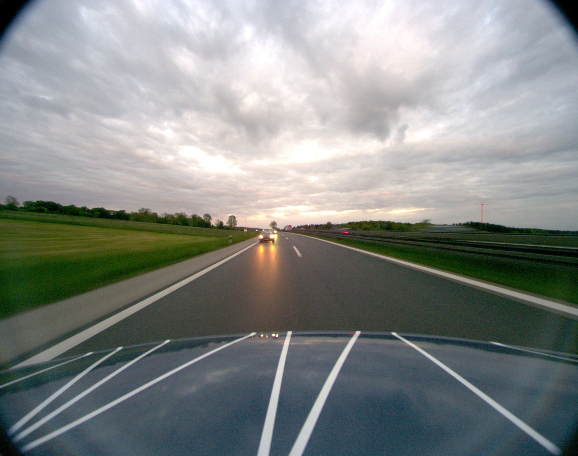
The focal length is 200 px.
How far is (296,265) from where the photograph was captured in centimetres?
911

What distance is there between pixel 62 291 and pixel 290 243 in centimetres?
1737

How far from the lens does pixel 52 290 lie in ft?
18.0

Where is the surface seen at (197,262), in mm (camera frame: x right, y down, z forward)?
(-4975, 1710, 10876)

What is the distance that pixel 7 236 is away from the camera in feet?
57.9

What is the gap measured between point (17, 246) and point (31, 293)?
15137 mm

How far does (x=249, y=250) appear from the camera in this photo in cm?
1611

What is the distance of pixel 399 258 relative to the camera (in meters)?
9.33

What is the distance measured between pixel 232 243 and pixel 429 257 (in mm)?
18683

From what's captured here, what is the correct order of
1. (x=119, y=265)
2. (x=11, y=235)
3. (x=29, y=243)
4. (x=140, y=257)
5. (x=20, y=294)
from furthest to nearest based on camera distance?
(x=11, y=235) → (x=29, y=243) → (x=140, y=257) → (x=119, y=265) → (x=20, y=294)

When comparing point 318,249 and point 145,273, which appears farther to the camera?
point 318,249

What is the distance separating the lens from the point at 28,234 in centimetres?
1955

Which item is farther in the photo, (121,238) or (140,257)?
(121,238)

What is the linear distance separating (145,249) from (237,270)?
14.3 m

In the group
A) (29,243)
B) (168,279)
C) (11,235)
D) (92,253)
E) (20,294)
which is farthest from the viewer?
(11,235)

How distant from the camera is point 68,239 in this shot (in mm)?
19162

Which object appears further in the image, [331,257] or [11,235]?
[11,235]

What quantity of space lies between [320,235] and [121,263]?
26.4 metres

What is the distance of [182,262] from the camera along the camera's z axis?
1076cm

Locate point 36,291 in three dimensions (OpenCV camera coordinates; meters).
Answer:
(-6.43, 1.56, 5.14)

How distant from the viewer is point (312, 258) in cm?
1077

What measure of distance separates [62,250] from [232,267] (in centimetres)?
1362

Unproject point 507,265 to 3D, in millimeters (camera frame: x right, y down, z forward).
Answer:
(5425, 887, 5060)
